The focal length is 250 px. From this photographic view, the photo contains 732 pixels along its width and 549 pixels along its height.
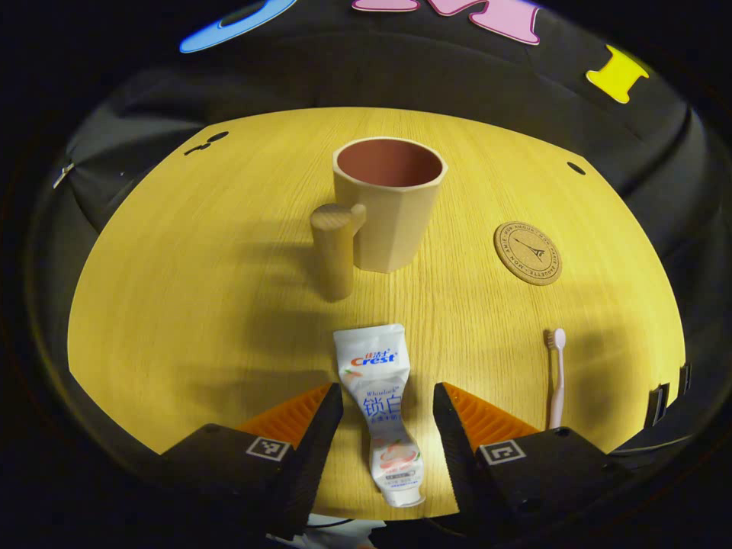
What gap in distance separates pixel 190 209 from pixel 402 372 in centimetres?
33.6

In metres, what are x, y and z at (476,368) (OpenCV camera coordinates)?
(0.090, 0.089, 0.173)

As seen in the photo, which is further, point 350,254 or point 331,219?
point 350,254

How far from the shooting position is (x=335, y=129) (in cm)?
35.2

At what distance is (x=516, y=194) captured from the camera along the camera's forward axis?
0.928ft

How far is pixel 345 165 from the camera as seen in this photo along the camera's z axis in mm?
155

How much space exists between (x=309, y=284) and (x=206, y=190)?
243 millimetres

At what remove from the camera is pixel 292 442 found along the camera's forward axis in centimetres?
7.3

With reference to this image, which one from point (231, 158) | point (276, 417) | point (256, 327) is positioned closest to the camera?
point (276, 417)

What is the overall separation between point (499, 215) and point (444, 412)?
0.846 ft

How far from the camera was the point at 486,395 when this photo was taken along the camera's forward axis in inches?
6.32

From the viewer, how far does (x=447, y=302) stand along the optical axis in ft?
0.667

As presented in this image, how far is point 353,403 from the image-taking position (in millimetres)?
157

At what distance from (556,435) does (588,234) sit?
362mm

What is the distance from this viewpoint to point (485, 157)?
328mm

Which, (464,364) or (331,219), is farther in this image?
(464,364)

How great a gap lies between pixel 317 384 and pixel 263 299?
3.69 inches

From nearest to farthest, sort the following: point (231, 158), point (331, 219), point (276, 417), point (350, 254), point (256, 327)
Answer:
point (276, 417) < point (331, 219) < point (350, 254) < point (256, 327) < point (231, 158)

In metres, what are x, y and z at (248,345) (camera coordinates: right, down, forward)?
(-0.099, 0.065, 0.180)

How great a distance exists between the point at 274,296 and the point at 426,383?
0.493 ft

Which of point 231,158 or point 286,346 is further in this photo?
point 231,158

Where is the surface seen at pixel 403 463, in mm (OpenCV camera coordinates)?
(20, 140, 112)

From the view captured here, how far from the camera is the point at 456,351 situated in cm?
18.2
